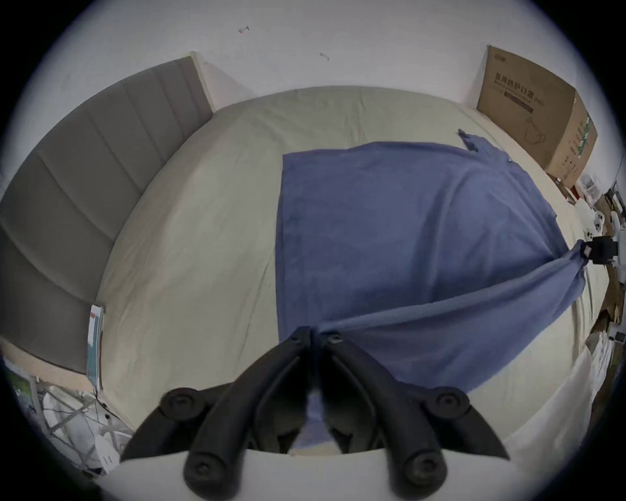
Input: Estimate, in the real 3D scene, the distance from the surface at (476, 259) to the surface at (365, 102). Measure in inches. Just the number.
Output: 22.8
Input: Give the depth of the surface at (365, 102) relative to the camera. Measure in inches. Just the number.
Output: 18.2
Input: Please report the distance between the lens and the surface at (231, 324). Measure in inches. Just the number.
Output: 6.6
Input: In the actual world, the surface at (272, 93) is how far from the surface at (360, 239)? Measure in inches. Just the number.
Output: 36.2
Input: From the camera, how far is the surface at (272, 93)? Measure in inches. Just the number.
Output: 26.4
Input: Guess how far the surface at (297, 250) is from the lens. Measure in inches. Just the number.
Output: 8.0
Input: Is the surface at (360, 239) less than 3 inches from the camera? Yes or no?
Output: No.
Input: What is the direct line distance between the surface at (231, 324) and the surface at (297, 250)? Measure in inches. Just the number.
Output: 4.2
